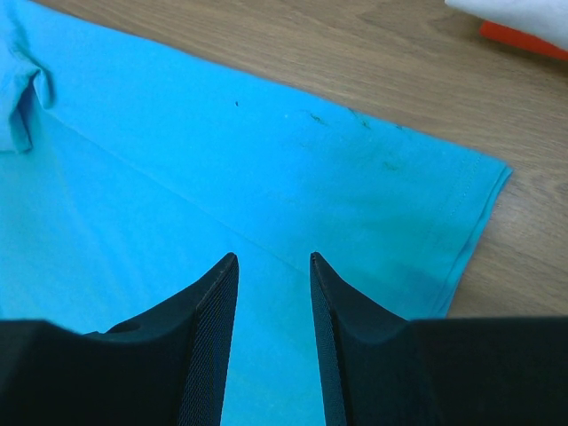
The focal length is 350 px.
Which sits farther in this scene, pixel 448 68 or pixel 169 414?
pixel 448 68

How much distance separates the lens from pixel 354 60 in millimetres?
209

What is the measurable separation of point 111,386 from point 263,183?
19.2 centimetres

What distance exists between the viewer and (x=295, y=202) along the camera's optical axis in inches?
8.93

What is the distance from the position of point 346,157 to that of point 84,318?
0.276m

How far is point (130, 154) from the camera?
0.280 metres

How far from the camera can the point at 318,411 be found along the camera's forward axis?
0.754 ft

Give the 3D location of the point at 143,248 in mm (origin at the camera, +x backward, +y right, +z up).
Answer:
(-281, -116, -27)

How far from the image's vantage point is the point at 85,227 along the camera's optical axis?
307mm

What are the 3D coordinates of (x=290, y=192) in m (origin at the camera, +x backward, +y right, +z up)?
(-0.228, 0.003, 0.015)

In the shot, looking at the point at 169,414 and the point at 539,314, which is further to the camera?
the point at 539,314

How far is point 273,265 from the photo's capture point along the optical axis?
9.31 inches

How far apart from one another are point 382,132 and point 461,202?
60mm

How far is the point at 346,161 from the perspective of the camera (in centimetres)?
21.3

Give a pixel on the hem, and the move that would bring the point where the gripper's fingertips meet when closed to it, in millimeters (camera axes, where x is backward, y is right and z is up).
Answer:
[461,222], offset (-41, 102, 16)

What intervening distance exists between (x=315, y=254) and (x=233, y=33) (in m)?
0.172

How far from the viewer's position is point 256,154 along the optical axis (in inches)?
9.30

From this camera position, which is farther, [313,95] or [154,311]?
[313,95]
